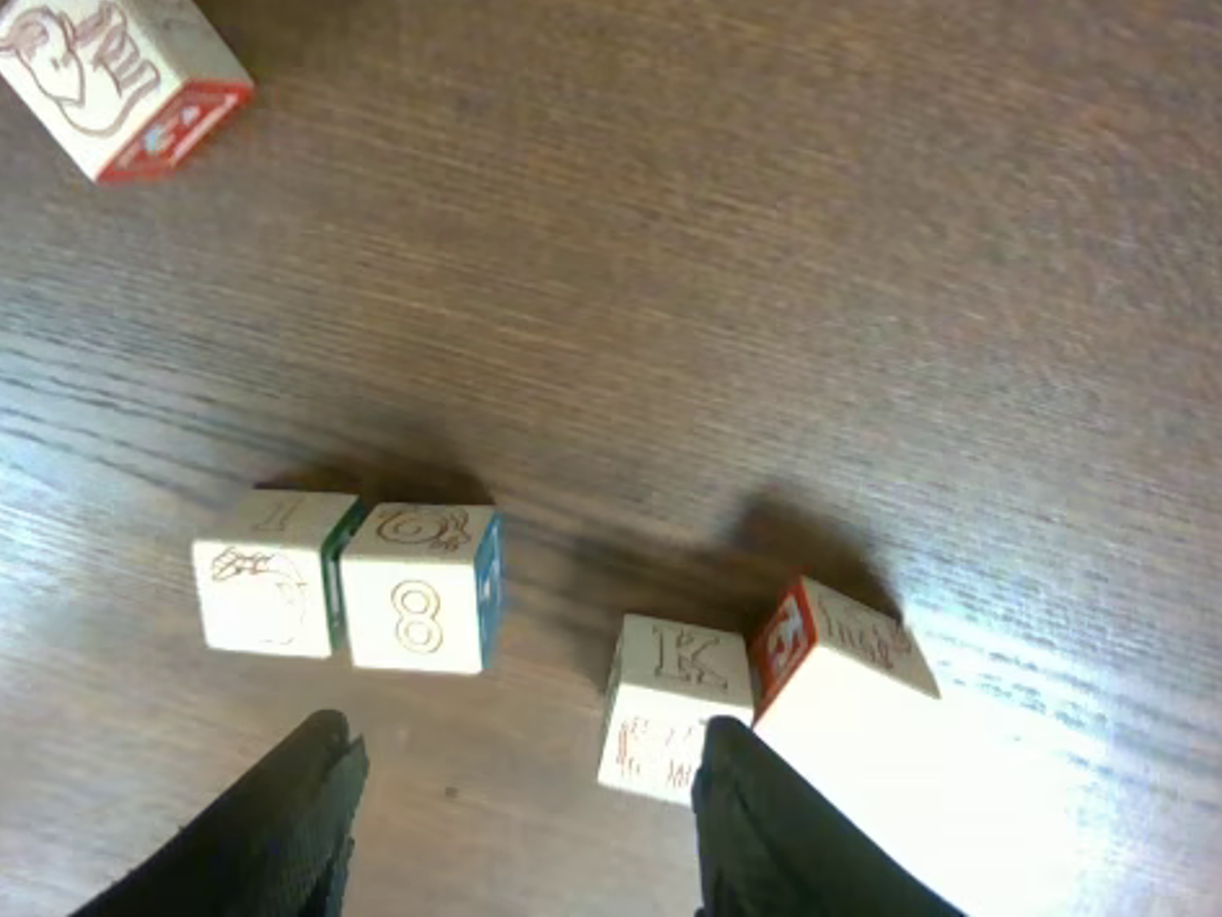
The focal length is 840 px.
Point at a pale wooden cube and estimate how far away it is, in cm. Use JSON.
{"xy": [265, 558], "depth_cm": 18.9}
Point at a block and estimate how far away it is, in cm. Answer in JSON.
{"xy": [122, 71], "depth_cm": 15.4}
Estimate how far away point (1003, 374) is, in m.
0.18
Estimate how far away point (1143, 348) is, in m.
0.17
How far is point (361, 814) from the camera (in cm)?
25.2
